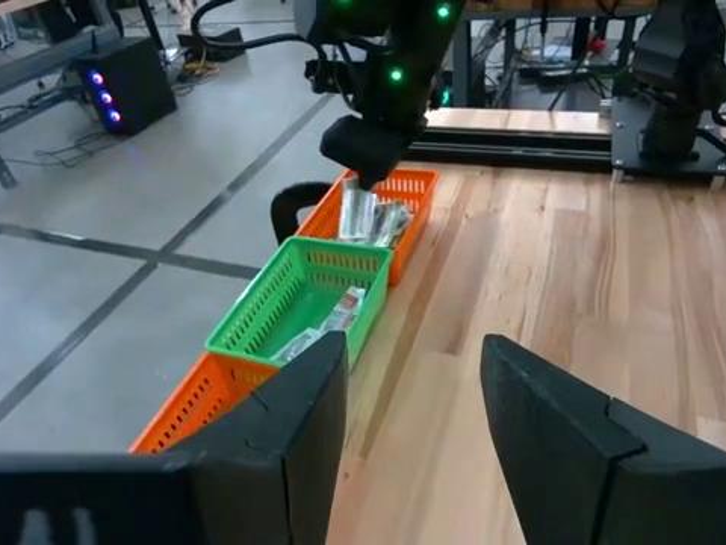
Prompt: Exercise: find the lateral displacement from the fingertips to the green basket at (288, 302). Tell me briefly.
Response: From here, 0.101 m left.

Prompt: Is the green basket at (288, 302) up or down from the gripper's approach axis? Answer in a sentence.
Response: Move the gripper down.

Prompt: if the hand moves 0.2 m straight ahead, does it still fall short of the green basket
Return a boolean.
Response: true

